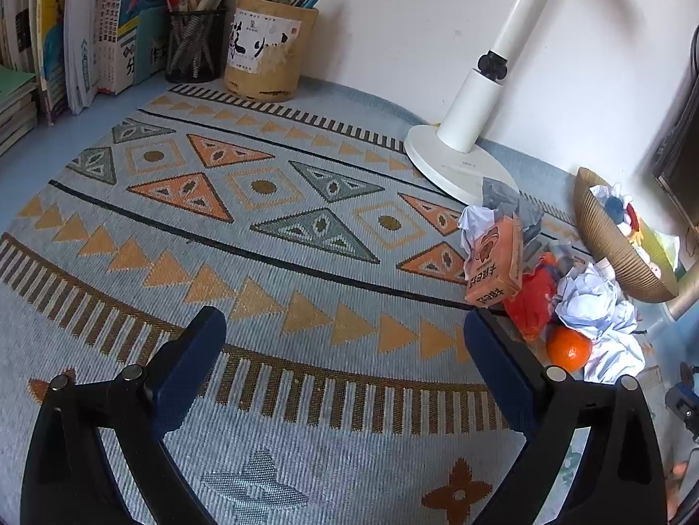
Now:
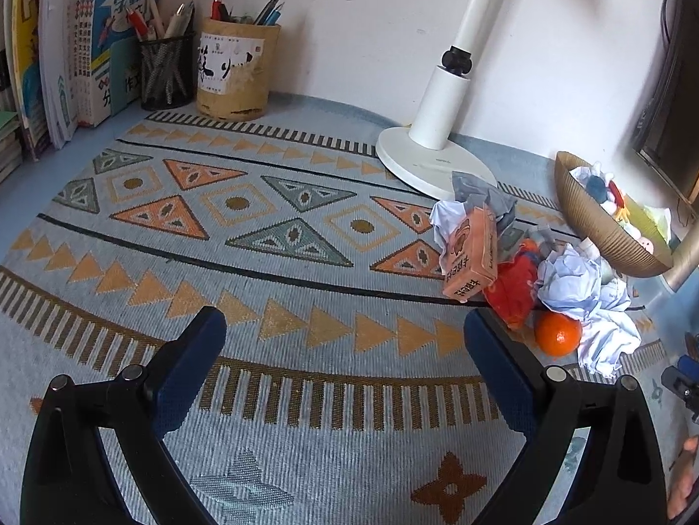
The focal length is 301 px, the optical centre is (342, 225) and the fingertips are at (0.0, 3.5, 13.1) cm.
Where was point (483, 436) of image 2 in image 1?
[493, 444]
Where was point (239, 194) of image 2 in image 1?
[265, 177]
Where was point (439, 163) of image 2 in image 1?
[465, 166]
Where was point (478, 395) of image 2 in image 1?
[491, 403]
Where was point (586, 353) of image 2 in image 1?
[593, 371]
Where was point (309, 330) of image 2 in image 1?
[334, 327]
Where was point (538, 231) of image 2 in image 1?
[558, 246]
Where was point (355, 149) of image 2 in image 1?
[383, 143]
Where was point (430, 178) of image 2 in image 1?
[457, 180]
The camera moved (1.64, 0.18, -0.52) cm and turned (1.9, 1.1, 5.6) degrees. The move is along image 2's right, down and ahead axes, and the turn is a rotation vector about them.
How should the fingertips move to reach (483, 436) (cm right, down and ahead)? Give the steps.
In image 1: (493, 444)
Lens distortion: too large to triangulate
Depth by eye ≈ 12.4 cm
Right of the camera ≈ 7.9 cm
Down from the camera ≈ 11.8 cm
Offset = (right, down, depth) - fingertips = (7.9, 11.8, 12.4) - (0.0, 3.5, 13.1) = (7.9, 8.3, -0.7) cm
Would closing now pinch that exact spot? no
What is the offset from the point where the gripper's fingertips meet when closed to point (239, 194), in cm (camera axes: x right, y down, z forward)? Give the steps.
In image 1: (265, 177)
Lens distortion: too large to triangulate
Depth by eye ≈ 23.1 cm
Right of the camera ≈ -8.3 cm
Down from the camera ≈ -2.5 cm
Offset = (right, down, depth) - fingertips = (-8.3, -2.5, 23.1) - (0.0, 3.5, 13.1) = (-8.3, -6.0, 10.0) cm
Would closing now pinch that exact spot? no
